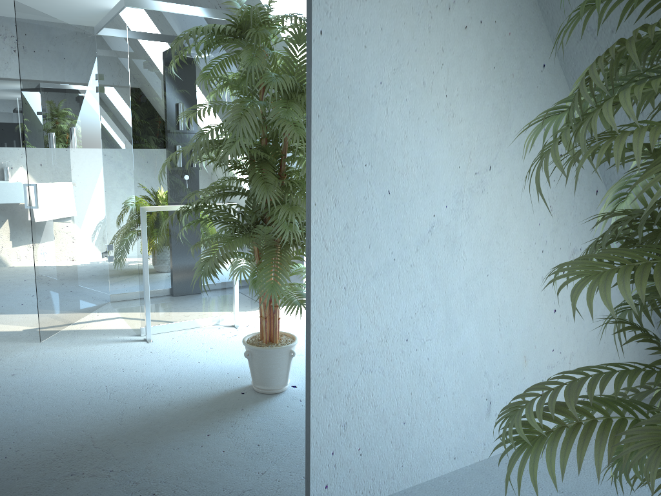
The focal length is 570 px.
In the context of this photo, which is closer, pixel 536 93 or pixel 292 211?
pixel 292 211

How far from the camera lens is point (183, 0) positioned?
1.44 meters

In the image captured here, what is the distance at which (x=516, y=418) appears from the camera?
3.36 ft

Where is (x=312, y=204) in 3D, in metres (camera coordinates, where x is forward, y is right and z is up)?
(1.70, -0.05, 0.13)

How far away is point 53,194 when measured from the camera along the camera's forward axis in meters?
1.35

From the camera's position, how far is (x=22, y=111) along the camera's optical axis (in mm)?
1294

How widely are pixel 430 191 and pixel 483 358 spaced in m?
0.71

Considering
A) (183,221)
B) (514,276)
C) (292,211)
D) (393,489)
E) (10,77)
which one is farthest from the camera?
(514,276)

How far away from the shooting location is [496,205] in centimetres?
211

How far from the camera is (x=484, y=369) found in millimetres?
2208

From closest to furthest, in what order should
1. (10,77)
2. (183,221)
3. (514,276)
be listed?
(10,77), (183,221), (514,276)

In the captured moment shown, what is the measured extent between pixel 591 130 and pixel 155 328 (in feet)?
3.75

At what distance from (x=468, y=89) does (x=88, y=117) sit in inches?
48.5

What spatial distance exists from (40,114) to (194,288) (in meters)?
0.57

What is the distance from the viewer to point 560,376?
1.07 metres

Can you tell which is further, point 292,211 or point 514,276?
point 514,276

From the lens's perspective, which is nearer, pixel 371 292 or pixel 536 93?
pixel 371 292

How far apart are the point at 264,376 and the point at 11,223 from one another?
805 millimetres

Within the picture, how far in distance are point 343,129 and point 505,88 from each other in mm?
710

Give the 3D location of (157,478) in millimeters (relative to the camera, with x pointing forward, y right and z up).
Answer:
(1590, -480, -641)

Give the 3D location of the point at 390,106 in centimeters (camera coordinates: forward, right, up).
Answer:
(180, 19, 44)

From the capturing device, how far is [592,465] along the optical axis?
224 centimetres

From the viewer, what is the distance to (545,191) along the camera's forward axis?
2.25 metres
